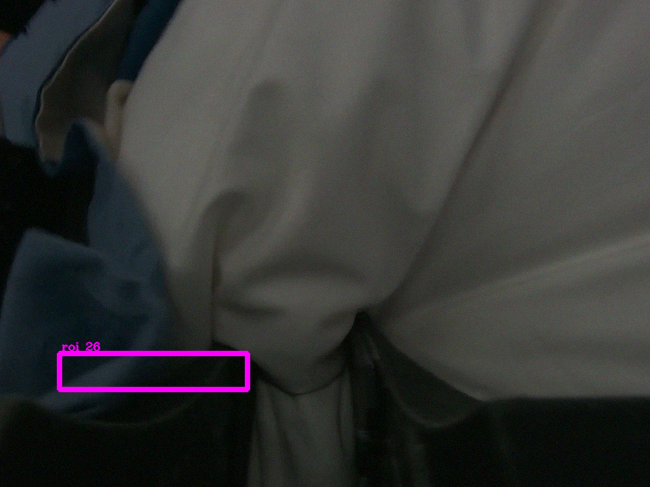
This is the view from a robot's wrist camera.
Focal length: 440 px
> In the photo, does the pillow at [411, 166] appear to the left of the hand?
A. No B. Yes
A
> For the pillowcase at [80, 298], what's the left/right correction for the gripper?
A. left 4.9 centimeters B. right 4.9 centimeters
A
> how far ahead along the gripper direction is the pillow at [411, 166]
0.7 centimeters
